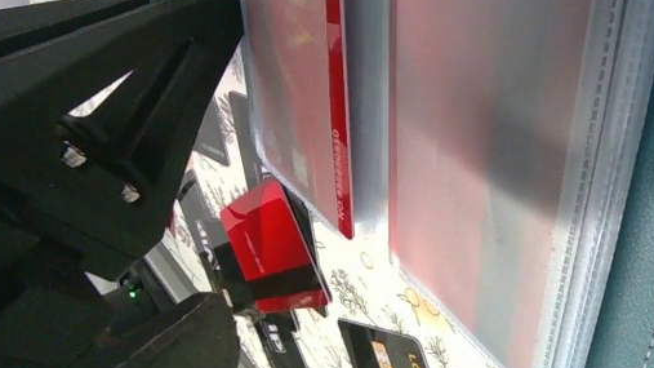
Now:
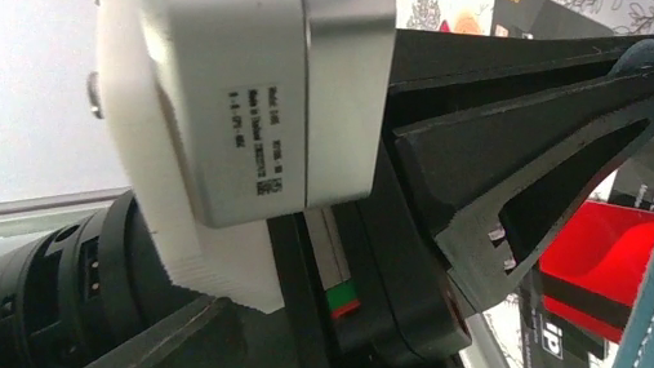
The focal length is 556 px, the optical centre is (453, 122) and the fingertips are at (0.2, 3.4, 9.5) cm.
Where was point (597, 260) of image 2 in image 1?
[262, 243]
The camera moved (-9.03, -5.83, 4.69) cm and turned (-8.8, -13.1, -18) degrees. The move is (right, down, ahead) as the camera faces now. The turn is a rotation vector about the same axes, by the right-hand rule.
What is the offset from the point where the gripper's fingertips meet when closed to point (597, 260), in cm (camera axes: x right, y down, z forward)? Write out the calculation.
In image 1: (262, 243)
Lens distortion: small
Corrected for the turn = (262, 243) rotated by (8.8, 13.1, 18) degrees = (383, 112)
Shift in x = 383 - 597 = -214 px
Pixels from centre = 383 - 453 = -70 px
Depth = (focal length * move right - pixels from centre * move ahead) / shift = (556 * (-9.03) - (-70) * 4.69) / (-214) = (-5020.68 - (-328.3)) / (-214) = -4692.38 / (-214) = 21.9 cm
Right of the camera = (x - centre x) * depth / focal length = (597 - 453) * 21.9 / 556 = 5.7 cm
Down from the camera = (y - centre y) * depth / focal length = (260 - 122) * 21.9 / 556 = 5.4 cm
From the fingertips = (right, down, depth) - fingertips = (5.7, 5.4, 21.9) - (0.2, 3.4, 9.5) = (5.5, 2.0, 12.4) cm
Between the fingers? no
